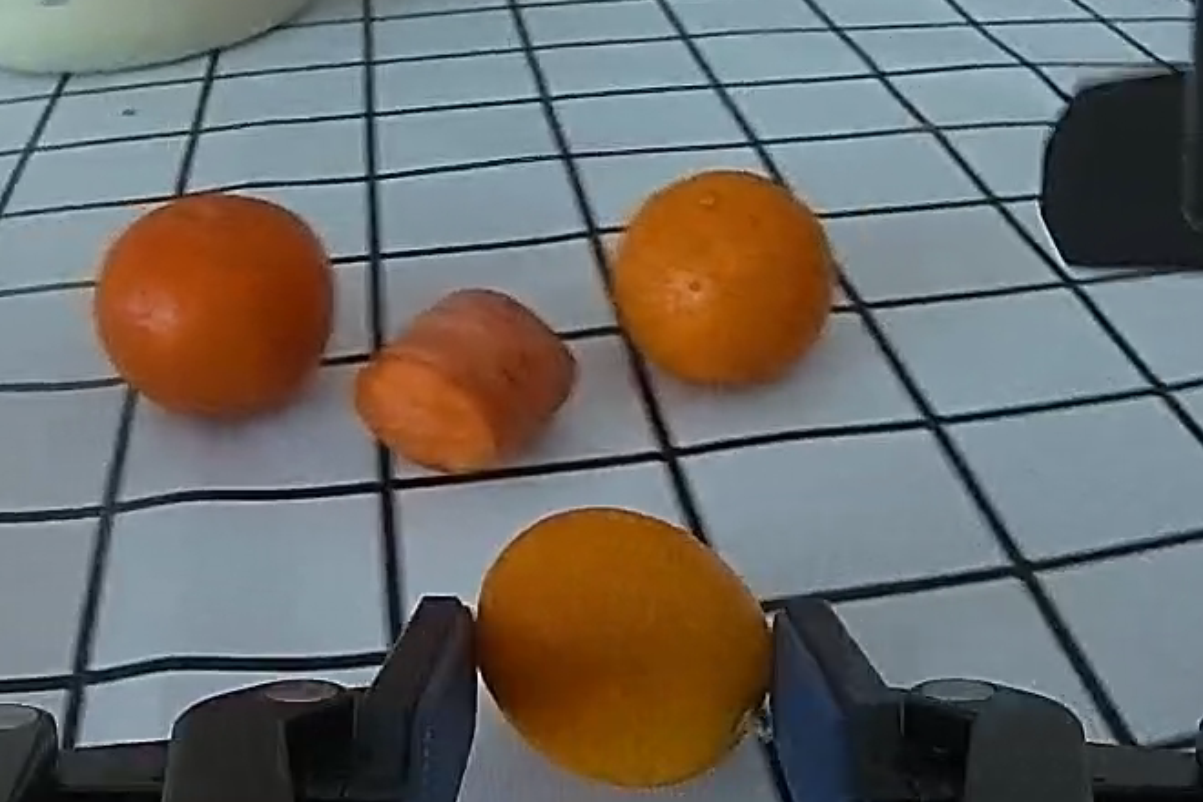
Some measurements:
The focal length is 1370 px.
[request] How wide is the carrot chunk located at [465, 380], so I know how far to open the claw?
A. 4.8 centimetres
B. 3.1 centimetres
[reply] B. 3.1 centimetres
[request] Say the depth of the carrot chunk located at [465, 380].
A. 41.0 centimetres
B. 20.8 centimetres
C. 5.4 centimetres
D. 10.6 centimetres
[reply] B. 20.8 centimetres
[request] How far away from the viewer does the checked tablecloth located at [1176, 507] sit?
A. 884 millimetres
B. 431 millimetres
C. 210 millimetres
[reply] C. 210 millimetres
